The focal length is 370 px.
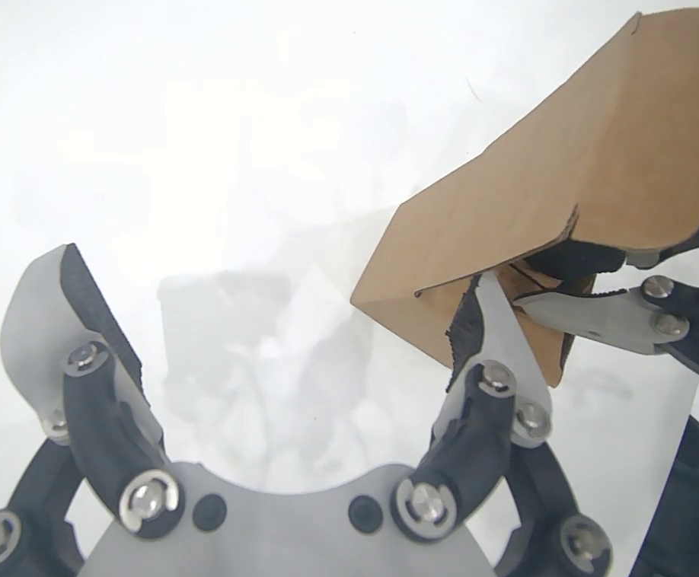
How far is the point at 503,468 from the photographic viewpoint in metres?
0.076

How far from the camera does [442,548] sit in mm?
60

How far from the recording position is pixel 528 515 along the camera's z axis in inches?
3.25

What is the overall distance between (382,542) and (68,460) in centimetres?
7.0

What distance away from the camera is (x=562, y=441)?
0.934 feet

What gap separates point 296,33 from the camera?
236 millimetres

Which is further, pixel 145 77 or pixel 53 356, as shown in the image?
pixel 145 77

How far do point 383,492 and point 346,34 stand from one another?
28.5cm

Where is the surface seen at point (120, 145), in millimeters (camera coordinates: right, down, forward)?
(-136, -86, 193)

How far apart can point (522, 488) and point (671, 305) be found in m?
0.089

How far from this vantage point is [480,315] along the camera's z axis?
4.21 inches

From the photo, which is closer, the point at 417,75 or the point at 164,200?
the point at 164,200

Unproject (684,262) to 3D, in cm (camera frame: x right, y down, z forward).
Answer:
(29.1, -2.3, 34.3)

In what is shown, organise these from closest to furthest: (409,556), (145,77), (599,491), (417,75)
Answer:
(409,556) → (145,77) → (417,75) → (599,491)

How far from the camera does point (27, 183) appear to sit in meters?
0.174

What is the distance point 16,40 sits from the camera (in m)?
0.172

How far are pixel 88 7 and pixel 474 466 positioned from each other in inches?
11.99

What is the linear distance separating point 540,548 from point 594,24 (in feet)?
1.425

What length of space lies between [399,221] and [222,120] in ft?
0.423

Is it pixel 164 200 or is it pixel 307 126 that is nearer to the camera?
pixel 164 200

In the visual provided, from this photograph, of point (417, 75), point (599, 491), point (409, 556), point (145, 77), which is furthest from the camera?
point (599, 491)

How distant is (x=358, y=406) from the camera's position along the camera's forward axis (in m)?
0.234

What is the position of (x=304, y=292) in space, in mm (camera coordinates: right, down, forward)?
(-28, 3, 227)
